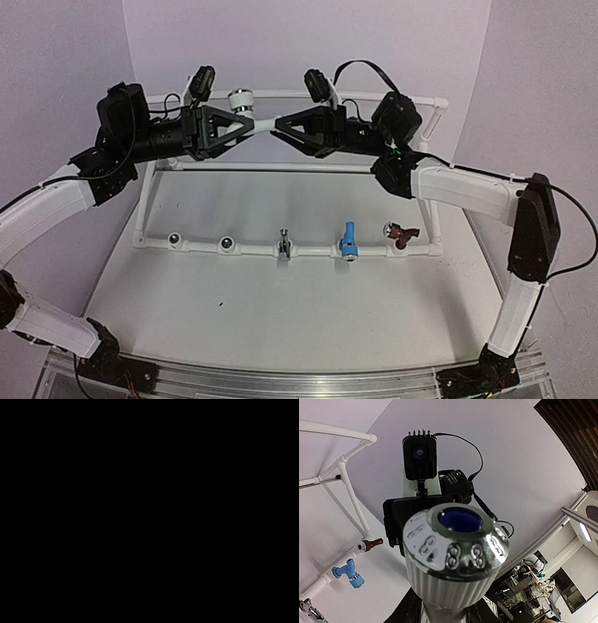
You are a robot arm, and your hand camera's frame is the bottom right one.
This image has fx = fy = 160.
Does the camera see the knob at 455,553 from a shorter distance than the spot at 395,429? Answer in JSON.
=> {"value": true}
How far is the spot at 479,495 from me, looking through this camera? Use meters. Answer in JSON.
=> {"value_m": 0.723}
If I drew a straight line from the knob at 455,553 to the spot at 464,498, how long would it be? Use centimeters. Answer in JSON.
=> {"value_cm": 22.9}
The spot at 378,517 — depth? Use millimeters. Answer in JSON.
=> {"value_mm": 824}
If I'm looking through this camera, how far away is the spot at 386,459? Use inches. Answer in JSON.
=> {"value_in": 29.1}
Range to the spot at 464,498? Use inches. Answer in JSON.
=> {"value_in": 10.8}
